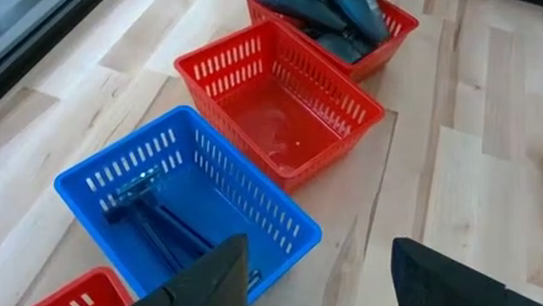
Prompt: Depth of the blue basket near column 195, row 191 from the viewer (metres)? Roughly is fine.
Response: It's 0.35m away.

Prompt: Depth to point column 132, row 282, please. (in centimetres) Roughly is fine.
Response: Around 24cm.

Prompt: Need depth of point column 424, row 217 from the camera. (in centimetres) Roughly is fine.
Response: Approximately 35cm.

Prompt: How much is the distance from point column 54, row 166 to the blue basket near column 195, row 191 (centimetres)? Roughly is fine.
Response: Somewhere around 13cm.

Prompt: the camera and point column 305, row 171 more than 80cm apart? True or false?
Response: False.

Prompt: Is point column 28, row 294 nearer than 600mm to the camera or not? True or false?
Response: True.

